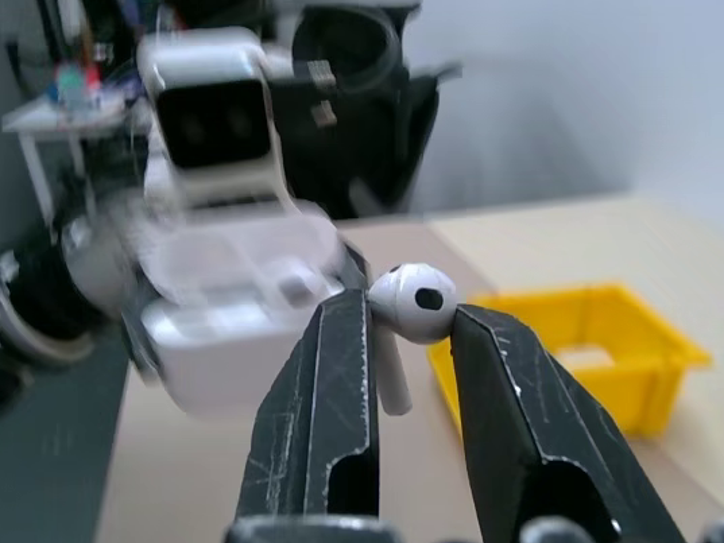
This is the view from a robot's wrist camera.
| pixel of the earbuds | 414,301 |
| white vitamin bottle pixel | not in the image |
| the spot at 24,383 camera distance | 12.5 in |
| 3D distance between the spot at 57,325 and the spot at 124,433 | 5.5 in |
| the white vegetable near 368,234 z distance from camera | not in view |
